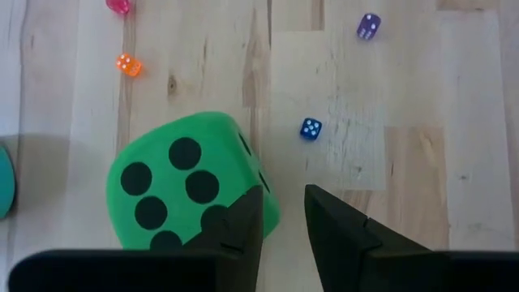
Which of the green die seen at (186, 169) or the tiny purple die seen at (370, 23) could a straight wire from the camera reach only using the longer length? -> the tiny purple die
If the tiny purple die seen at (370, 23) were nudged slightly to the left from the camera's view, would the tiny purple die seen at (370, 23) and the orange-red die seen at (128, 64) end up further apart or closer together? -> closer together
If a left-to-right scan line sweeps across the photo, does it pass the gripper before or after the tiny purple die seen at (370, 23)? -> before
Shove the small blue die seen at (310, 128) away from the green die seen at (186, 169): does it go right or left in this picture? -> right
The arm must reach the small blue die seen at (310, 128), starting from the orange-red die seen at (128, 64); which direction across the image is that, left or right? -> right
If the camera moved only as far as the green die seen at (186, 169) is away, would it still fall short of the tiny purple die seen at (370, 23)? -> yes
